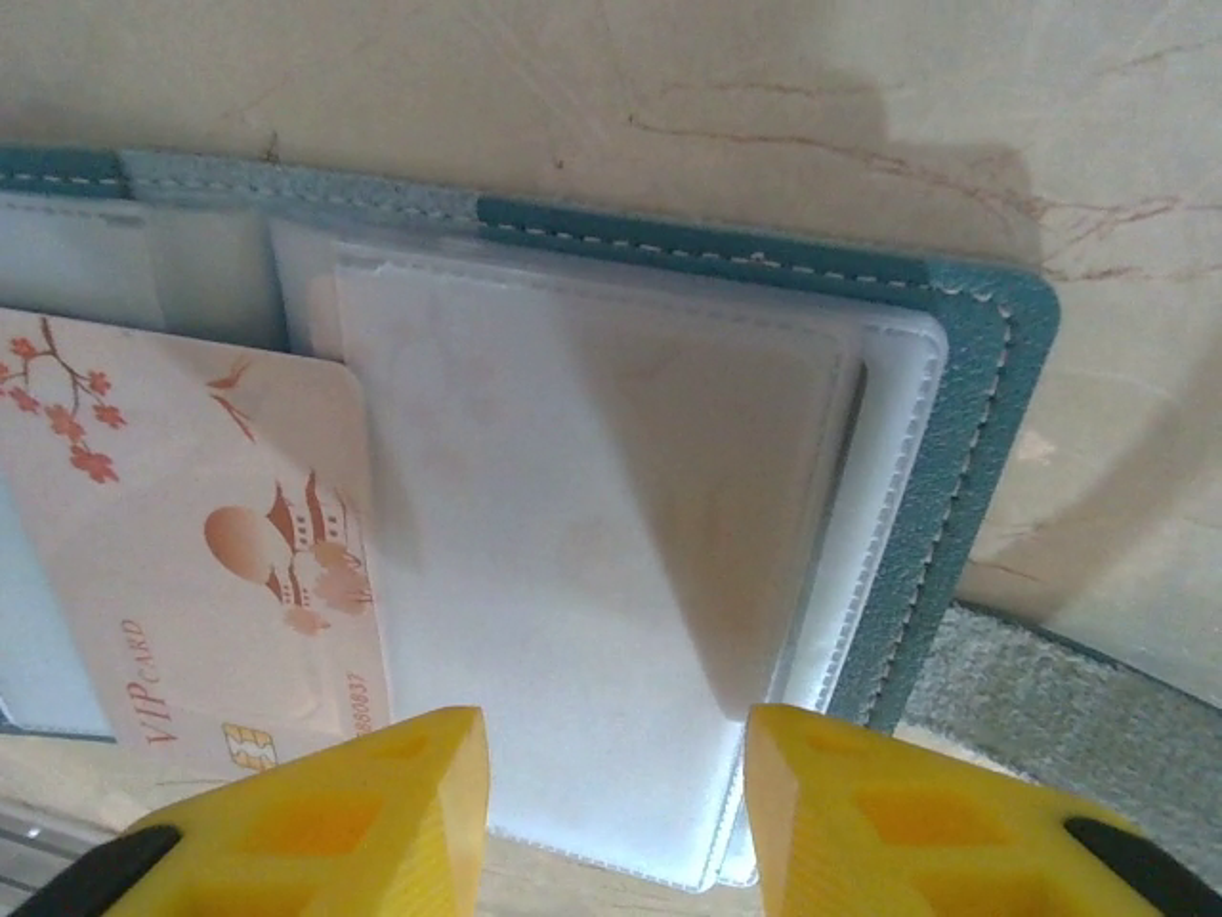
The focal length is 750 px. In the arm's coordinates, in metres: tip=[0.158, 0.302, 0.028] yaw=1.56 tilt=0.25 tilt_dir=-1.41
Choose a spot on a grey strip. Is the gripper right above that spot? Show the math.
Grey strip: pixel (1079, 707)
Where the gripper would land: (625, 706)
Error right in the image ~ 0.057 m
Error up in the image ~ 0.001 m
Image right, in the arm's axes = (cos(yaw), sin(yaw)) = (cos(1.56), sin(1.56)) = (0.011, 1.000)
Image up, in the arm's axes = (-sin(yaw), cos(yaw)) = (-1.000, 0.011)
Move = error right * image right + error up * image up = 0.057 * (0.011, 1.000) + 0.001 * (-1.000, 0.011) = (0.000, 0.057) m
Goal = tip + move = (0.158, 0.302) + (0.000, 0.057) = (0.158, 0.359) m
Length of the move = sqrt(0.000**2 + 0.057**2) = 0.057 m
Lined up (within 0.02 m)? 0.057 >= 0.02, so no
